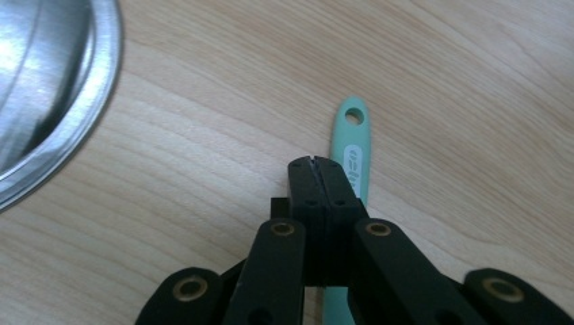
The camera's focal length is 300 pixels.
**Measure how far the teal utensil handle at (352,153) and pixel (117,279) are from each other. Round it. Reply in plain English.**
10 cm

**Guess how far the teal utensil handle at (352,153) is from the lens. Round it. Reply in plain English.**
Approximately 11 cm.

**Am I right that pixel (117,275) is closer to the camera than pixel (570,145), or not?**
Yes

**From this vantage point, how far off is pixel (377,52)? Round it. Reply in plain English.**
That's 13 cm.

